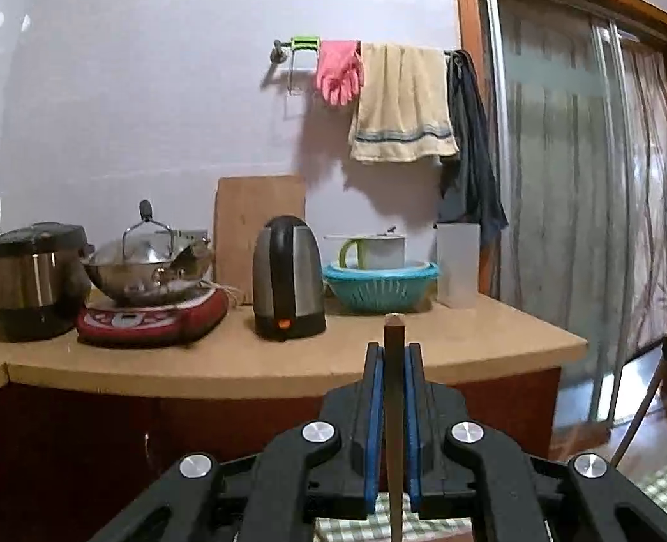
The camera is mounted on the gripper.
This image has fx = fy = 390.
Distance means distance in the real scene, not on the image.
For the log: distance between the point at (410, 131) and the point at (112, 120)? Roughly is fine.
Going straight from the point at (410, 131) to the point at (112, 120) covers 92 cm.

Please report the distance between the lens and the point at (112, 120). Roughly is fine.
Seen from the camera, the point at (112, 120) lies at a depth of 104 cm.

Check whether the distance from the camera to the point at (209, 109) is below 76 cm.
no

